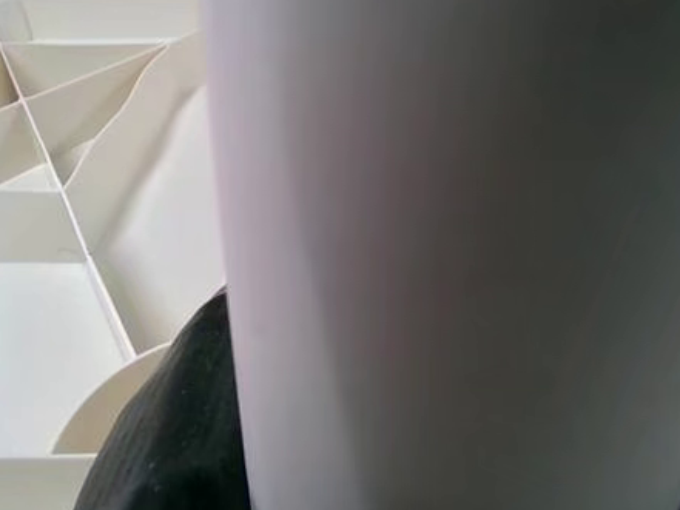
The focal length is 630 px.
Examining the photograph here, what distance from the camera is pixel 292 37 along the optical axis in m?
0.046

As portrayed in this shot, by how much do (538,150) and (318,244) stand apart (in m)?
0.019

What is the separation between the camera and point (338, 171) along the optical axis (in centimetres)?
4.9

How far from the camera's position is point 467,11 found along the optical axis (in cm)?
4.1

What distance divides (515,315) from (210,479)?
0.031 metres

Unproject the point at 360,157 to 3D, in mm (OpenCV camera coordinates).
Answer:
(2, -7, 47)

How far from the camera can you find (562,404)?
0.181 ft

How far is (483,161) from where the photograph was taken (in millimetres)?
45

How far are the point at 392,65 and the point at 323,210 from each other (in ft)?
0.043

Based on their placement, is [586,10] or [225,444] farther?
[225,444]

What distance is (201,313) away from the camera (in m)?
0.072

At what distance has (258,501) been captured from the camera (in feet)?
0.200

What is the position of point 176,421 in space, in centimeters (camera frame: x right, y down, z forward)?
(-1.6, 1.6, 6.0)

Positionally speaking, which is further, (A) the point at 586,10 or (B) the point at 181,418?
(B) the point at 181,418

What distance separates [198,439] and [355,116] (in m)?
0.034

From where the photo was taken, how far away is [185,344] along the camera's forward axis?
0.067 metres

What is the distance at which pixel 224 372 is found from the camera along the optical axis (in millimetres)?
65

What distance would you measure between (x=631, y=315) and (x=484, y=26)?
26mm

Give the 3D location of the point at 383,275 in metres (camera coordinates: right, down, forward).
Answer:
(0.004, 0.002, 0.051)

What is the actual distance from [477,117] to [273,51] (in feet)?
0.053
